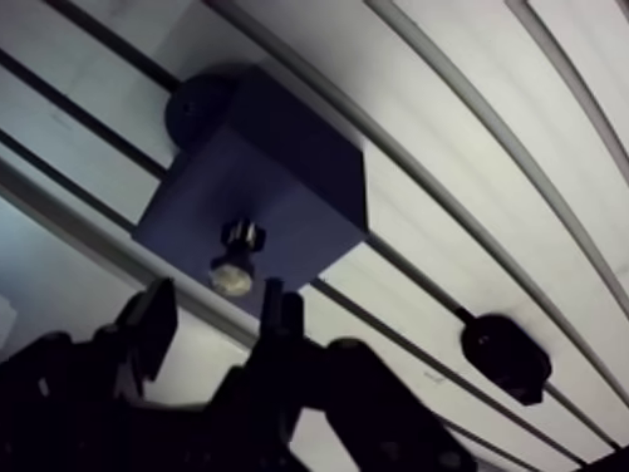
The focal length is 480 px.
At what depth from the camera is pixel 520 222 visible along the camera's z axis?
0.899ft

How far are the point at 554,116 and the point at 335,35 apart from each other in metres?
0.123

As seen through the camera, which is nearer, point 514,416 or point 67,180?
point 67,180

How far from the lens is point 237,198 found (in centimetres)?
18.9

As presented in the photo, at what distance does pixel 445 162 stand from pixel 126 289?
0.720ft

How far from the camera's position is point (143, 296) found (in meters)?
0.155

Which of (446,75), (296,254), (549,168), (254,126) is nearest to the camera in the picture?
(254,126)

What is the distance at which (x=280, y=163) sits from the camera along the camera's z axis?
181 mm

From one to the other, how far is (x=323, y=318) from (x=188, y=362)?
0.116 meters

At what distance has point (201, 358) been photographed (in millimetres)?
357

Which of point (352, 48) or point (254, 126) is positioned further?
point (352, 48)

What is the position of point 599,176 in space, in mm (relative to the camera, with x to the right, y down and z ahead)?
(170, -36, 249)

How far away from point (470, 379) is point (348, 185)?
0.802 ft

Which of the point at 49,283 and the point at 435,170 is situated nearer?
the point at 435,170

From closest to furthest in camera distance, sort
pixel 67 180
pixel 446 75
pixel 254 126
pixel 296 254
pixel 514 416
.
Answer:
pixel 254 126
pixel 296 254
pixel 446 75
pixel 67 180
pixel 514 416

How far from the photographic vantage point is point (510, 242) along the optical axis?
0.283 meters

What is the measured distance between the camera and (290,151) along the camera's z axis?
0.633 ft

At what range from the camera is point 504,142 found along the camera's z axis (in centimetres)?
25.0

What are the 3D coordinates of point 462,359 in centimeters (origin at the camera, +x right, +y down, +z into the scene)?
(11.7, 9.7, 35.9)

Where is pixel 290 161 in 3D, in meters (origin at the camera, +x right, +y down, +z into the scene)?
(-0.009, -0.029, 0.188)

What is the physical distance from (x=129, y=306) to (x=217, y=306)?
0.177m

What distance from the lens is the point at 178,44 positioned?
0.714 ft

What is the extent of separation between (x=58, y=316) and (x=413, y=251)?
0.270m
